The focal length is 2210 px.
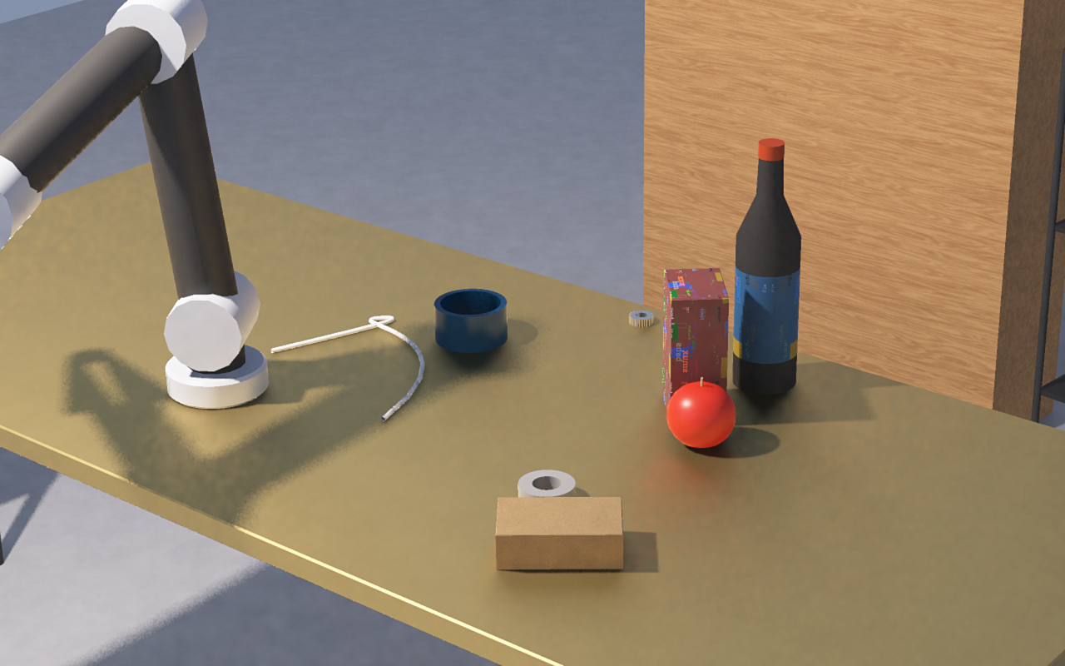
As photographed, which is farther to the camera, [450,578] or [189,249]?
[189,249]

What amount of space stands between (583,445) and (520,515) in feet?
0.821

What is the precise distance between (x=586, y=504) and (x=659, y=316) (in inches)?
23.14

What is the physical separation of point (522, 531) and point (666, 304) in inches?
16.11

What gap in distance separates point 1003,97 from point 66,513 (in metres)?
1.953

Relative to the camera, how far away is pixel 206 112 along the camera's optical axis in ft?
21.383

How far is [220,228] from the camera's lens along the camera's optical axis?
2.553 meters

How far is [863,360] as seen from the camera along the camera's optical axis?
4533 mm

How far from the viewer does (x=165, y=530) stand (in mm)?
4203

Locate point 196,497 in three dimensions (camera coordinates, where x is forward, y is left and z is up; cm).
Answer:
(239.7, 36.4, -17.8)

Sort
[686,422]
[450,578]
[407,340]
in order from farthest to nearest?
[407,340] → [686,422] → [450,578]

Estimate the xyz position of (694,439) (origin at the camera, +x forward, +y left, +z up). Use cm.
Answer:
(245.8, -18.0, -11.9)

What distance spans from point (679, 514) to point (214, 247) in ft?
2.072

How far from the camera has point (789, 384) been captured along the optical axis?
2619 millimetres

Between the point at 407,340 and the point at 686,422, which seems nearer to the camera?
the point at 686,422

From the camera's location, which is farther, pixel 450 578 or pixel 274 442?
pixel 274 442

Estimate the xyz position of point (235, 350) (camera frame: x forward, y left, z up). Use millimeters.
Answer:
(2571, 345, -21)

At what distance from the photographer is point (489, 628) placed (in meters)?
2.142

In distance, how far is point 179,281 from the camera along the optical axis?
2.568m

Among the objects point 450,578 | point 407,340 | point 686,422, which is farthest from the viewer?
point 407,340

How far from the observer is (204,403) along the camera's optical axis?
2591 millimetres

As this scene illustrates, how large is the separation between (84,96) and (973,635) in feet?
3.517

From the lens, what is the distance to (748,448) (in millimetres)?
2485
